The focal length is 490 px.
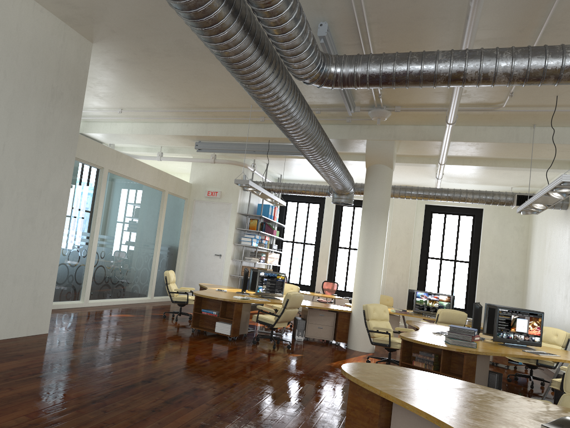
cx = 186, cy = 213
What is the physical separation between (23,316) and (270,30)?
195 inches

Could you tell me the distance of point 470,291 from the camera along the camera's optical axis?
585 inches

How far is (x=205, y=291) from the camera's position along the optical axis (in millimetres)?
9826

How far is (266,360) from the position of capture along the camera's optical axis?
7451mm

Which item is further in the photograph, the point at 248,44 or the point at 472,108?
the point at 472,108

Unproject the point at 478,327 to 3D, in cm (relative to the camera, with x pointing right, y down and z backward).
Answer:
(446, 174, -753)

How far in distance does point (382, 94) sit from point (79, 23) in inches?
193

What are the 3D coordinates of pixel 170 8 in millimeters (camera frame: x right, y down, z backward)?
(-197, -2568, -6163)

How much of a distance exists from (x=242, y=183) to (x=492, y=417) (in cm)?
678

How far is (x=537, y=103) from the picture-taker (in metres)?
7.60

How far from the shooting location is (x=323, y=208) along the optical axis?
16979 mm

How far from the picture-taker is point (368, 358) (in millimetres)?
8335

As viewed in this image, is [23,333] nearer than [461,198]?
Yes

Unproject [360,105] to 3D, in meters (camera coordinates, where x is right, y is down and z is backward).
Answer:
(3.09, -1.92, -8.73)

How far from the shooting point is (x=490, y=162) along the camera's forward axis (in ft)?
36.7

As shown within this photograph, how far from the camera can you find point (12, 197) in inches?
253

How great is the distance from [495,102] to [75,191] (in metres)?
7.61

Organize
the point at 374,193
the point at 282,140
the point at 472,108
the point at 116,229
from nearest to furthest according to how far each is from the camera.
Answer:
1. the point at 472,108
2. the point at 374,193
3. the point at 282,140
4. the point at 116,229

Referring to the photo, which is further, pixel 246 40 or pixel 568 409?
pixel 246 40

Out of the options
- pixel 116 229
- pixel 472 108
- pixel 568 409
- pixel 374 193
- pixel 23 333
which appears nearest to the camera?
pixel 568 409

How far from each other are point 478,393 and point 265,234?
11343 millimetres

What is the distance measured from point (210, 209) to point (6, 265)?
343 inches

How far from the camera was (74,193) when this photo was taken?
33.0 ft
